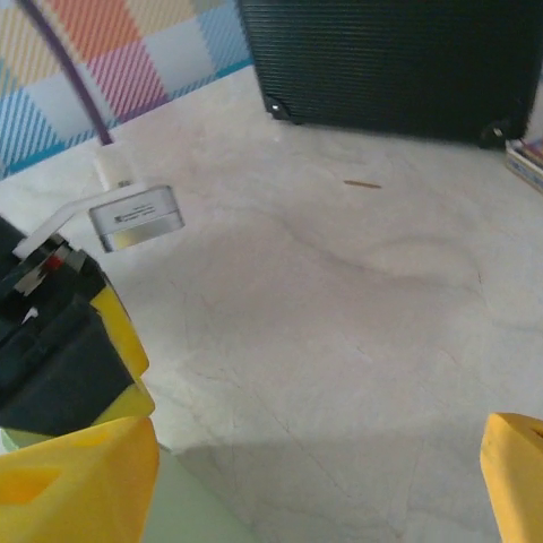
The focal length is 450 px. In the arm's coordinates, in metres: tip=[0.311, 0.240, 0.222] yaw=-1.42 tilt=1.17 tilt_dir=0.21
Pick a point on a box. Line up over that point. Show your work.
Box: pixel (183, 515)
Spot straight below the gripper: below the picture
Offset right in the picture ≈ -0.121 m
Offset up in the picture ≈ 0.035 m
Picture right, in the arm's axes = (cos(yaw), sin(yaw)) = (cos(-1.42), sin(-1.42)) = (0.150, -0.989)
Picture up, in the arm's axes = (-sin(yaw), cos(yaw)) = (0.989, 0.150)
Move = offset right · picture right + offset up · picture up = -0.121 · (0.150, -0.989) + 0.035 · (0.989, 0.150) = (0.016, 0.125) m
Target = tip + move = (0.311, 0.240) + (0.016, 0.125) = (0.327, 0.365) m
Length of the move = √(0.016² + 0.125²) = 0.126 m
Lined up before moving (within 0.02 m)? 0.126 ≥ 0.02, so no
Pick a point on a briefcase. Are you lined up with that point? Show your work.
Briefcase: pixel (397, 62)
Spot straight below the gripper: below the picture
Offset right in the picture ≈ 0.062 m
Offset up in the picture ≈ 0.389 m
Picture right, in the arm's axes = (cos(yaw), sin(yaw)) = (cos(-1.42), sin(-1.42)) = (0.150, -0.989)
Picture up, in the arm's axes = (-sin(yaw), cos(yaw)) = (0.989, 0.150)
Move = offset right · picture right + offset up · picture up = 0.062 · (0.150, -0.989) + 0.389 · (0.989, 0.150) = (0.394, -0.003) m
Target = tip + move = (0.311, 0.240) + (0.394, -0.003) = (0.705, 0.237) m
Length of the move = √(0.394² + (-0.003)²) = 0.394 m
Lined up (within 0.02 m)? 0.394 ≥ 0.02, so no
